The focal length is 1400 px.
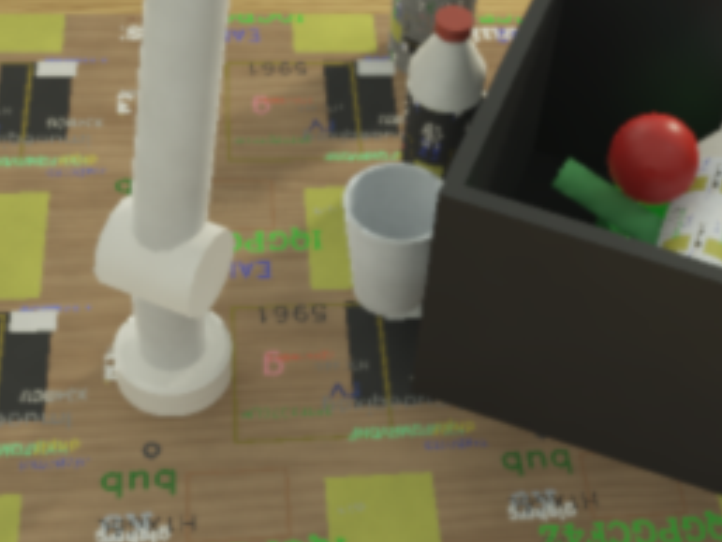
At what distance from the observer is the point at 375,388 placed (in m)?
1.063

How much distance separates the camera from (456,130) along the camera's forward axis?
1.130 m

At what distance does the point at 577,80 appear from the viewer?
3.801ft

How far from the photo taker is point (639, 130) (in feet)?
3.256

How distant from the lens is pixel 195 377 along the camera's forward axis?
1.020 metres

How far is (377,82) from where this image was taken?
1.284 meters

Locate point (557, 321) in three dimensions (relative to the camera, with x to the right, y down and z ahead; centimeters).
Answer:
(13.3, 3.4, 94.2)

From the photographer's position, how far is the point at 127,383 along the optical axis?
1.023 meters

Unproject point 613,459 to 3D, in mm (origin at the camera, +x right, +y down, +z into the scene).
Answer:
(188, 140, 1031)

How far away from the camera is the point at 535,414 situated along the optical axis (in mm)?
1026

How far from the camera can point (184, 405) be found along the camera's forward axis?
3.369 feet

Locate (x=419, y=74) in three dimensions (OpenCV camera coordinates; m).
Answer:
(0.047, -0.156, 1.104)
